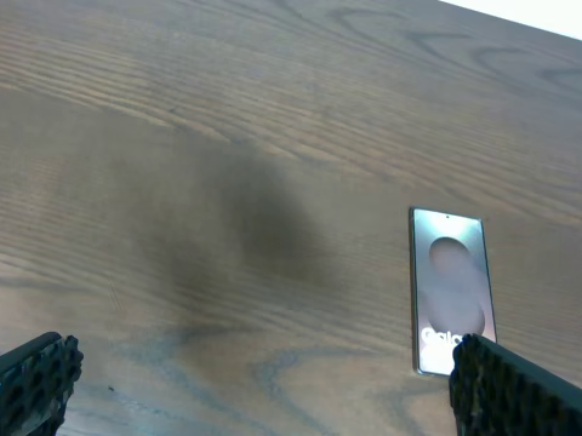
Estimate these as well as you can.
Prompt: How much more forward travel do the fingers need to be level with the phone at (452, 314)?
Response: 22.0 cm

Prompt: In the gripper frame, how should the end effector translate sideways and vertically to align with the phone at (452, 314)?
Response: 17.5 cm right, 17.0 cm down

